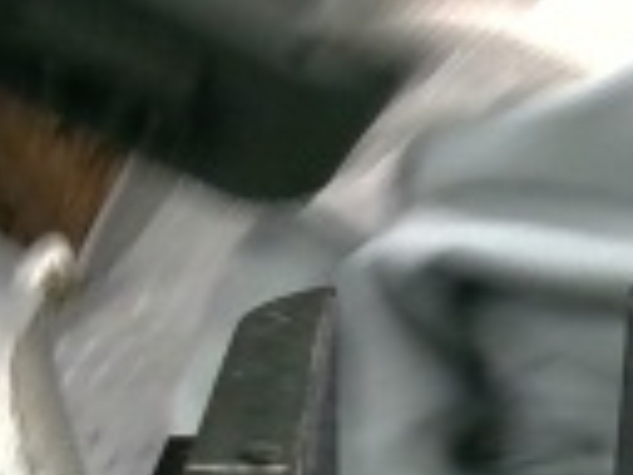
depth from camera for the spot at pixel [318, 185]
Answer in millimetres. about 106 mm
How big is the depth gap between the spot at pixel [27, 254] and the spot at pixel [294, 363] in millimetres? about 145 mm
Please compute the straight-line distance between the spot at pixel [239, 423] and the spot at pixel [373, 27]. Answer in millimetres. about 43 mm
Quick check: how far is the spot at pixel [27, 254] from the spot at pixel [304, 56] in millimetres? about 149 mm
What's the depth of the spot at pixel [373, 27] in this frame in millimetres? about 103 mm
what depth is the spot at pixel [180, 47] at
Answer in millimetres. about 96 mm
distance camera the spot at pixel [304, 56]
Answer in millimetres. about 97 mm
